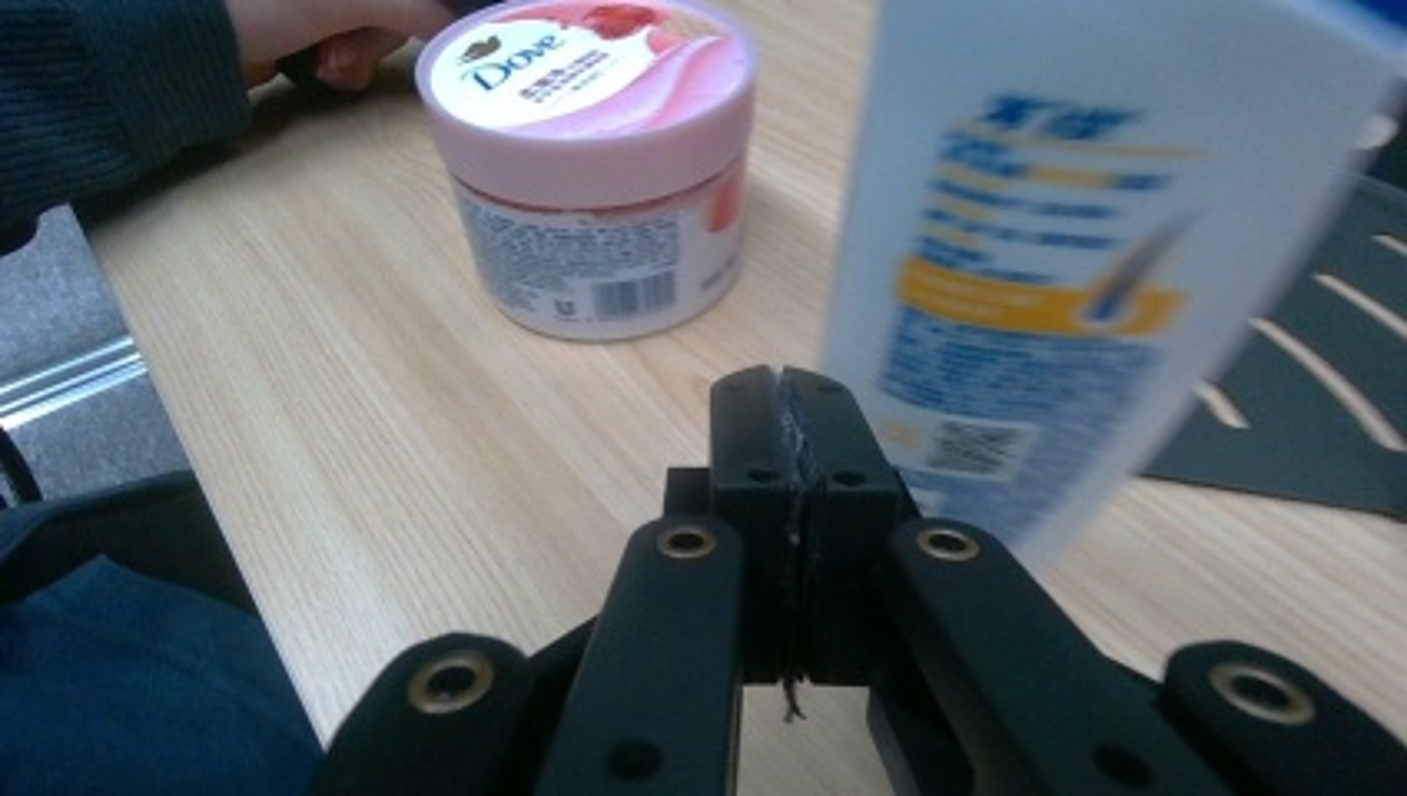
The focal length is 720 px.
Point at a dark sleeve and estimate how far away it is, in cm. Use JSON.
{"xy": [121, 71], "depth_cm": 24.3}
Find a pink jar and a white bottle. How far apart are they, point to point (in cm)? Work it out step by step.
Pink jar: at (589, 94), depth ≈ 18.9 cm
White bottle: at (1106, 150), depth ≈ 7.6 cm
Difference in the image plane ≈ 9.0 cm
Depth difference = 18.9 - 7.6 = 11.3 cm
Total distance = √(difference in the image plane² + depth difference²) = √(9.0² + 11.3²) = 14.4 cm
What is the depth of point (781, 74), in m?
0.346
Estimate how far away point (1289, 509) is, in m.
0.188
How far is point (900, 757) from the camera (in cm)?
7.0
